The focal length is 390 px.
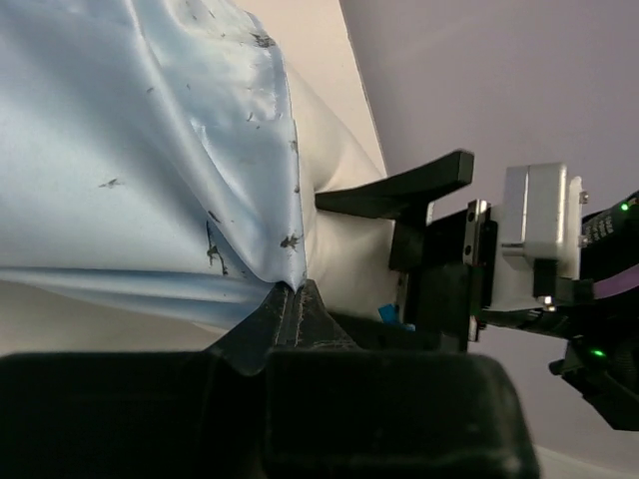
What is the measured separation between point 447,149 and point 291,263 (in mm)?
622

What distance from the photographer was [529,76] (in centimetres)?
56.8

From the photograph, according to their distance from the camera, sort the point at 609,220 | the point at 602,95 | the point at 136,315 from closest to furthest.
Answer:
the point at 609,220 < the point at 136,315 < the point at 602,95

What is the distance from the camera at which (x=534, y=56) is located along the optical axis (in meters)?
0.56

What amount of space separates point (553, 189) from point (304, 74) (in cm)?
49.6

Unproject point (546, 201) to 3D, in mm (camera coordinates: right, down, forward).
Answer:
(96, -17, 159)

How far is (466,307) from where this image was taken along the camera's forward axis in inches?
8.01

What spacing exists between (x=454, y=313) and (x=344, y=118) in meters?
0.50

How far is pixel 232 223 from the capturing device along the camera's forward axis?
140 mm

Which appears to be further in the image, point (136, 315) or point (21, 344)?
point (136, 315)

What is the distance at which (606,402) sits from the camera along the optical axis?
25.1 cm

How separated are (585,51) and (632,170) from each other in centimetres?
17.2

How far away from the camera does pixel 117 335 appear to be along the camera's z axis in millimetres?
369

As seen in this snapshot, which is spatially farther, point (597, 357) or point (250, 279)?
point (597, 357)

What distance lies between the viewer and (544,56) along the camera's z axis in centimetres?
55.0

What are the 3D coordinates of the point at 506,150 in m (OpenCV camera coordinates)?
(0.309, -0.148, 0.618)

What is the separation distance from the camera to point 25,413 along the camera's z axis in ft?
0.10
